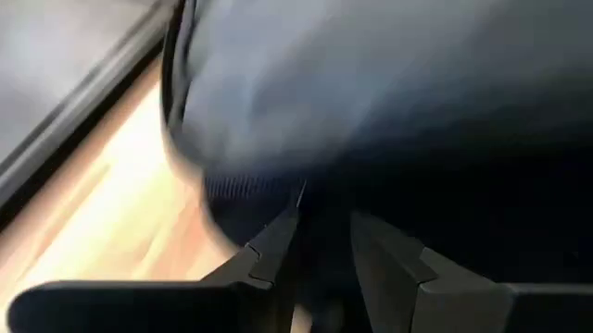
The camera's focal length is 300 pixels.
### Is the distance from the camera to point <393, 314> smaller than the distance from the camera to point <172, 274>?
yes

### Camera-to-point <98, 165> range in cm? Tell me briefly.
I'd say 30.9 cm.

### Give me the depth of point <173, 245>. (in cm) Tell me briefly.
That's 25.5 cm.

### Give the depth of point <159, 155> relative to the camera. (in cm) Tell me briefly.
Roughly 30.4 cm from the viewpoint.

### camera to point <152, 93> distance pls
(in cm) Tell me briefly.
It's roughly 34.7 cm from the lens.

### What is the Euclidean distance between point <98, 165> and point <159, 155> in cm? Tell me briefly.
Around 6.8 cm, point to point.

